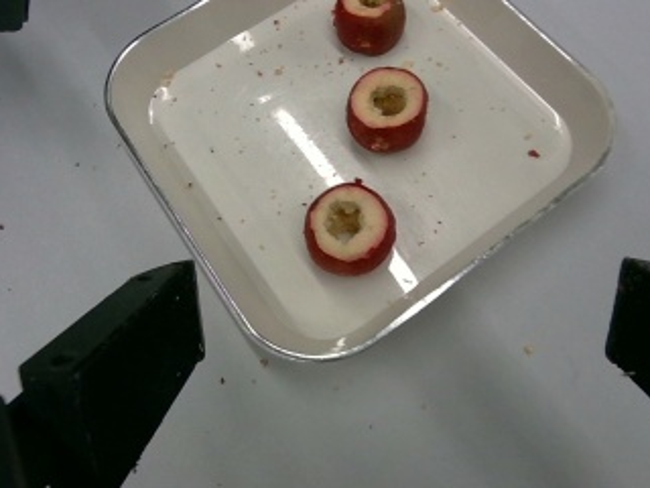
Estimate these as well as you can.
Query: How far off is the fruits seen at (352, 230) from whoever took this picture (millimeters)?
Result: ~146 millimeters
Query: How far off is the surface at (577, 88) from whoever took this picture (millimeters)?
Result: ~156 millimeters
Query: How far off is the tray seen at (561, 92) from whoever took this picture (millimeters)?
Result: ~161 millimeters
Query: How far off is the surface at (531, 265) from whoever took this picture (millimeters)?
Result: ~152 millimeters
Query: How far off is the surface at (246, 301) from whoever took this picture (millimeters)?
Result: ~151 millimeters
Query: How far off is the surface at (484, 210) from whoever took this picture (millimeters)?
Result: ~158 millimeters
